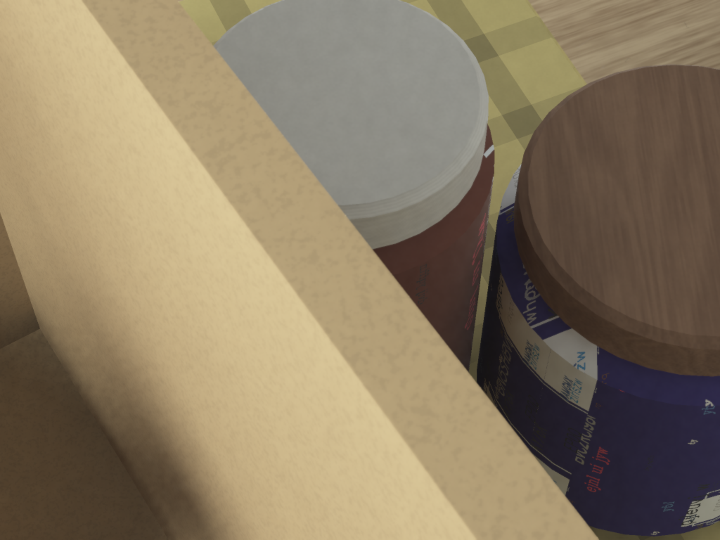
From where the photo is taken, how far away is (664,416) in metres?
0.32

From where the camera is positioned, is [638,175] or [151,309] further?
[638,175]

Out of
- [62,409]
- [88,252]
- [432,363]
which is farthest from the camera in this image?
[62,409]

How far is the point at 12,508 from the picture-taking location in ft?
1.25

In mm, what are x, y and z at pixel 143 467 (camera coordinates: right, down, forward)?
(-51, 47, 351)

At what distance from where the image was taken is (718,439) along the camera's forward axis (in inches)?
13.01

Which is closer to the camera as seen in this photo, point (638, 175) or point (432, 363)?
point (432, 363)

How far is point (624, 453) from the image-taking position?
1.113ft

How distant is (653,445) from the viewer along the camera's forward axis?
33.3cm

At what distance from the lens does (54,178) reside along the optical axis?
0.875ft

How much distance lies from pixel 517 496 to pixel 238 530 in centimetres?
13.2

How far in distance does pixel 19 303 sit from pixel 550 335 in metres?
0.15

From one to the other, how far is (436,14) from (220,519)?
0.24m

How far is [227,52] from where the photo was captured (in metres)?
0.30

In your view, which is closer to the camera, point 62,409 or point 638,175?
point 638,175

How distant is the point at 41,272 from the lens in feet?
1.15

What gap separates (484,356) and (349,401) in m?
0.22

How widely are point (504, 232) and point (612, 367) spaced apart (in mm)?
42

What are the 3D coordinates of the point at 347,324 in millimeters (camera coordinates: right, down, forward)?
(-1, 6, 157)

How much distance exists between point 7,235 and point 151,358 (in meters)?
0.12

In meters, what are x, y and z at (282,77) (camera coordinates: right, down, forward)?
(-0.016, -0.039, 0.300)

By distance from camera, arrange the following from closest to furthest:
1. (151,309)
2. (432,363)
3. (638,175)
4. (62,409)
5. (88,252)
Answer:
1. (432,363)
2. (151,309)
3. (88,252)
4. (638,175)
5. (62,409)

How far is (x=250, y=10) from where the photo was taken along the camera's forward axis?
48.2cm
